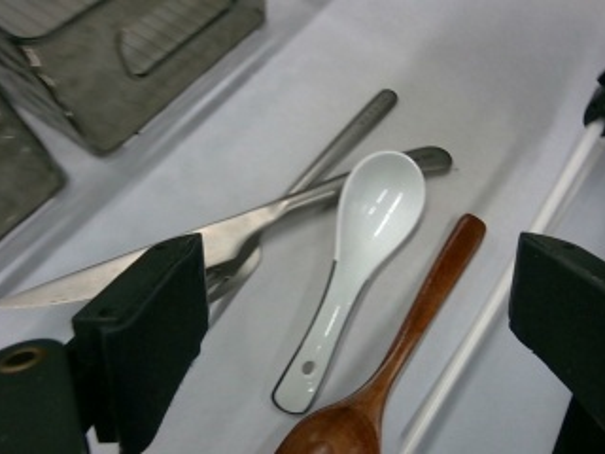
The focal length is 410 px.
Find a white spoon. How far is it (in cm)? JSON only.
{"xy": [380, 203], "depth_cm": 21.2}
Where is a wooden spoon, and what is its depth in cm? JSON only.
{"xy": [339, 430], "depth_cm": 16.6}
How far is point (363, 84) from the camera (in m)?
0.266
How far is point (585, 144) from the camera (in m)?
0.221
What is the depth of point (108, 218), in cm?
20.8
